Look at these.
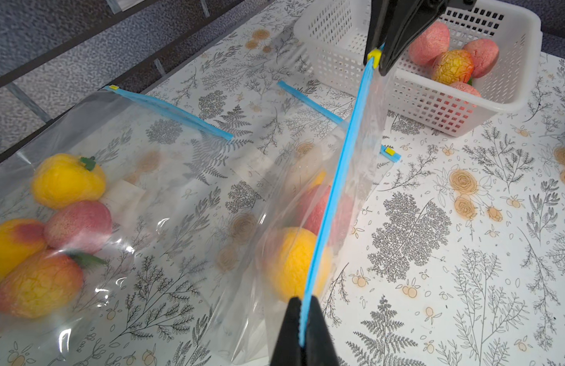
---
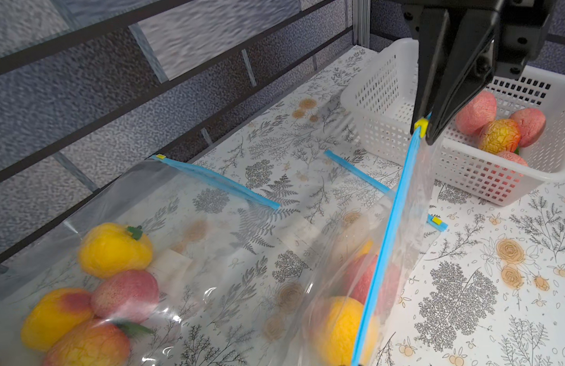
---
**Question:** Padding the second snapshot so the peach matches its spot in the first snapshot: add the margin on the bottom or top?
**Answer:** Bottom.

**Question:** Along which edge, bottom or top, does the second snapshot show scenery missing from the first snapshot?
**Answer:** Top.

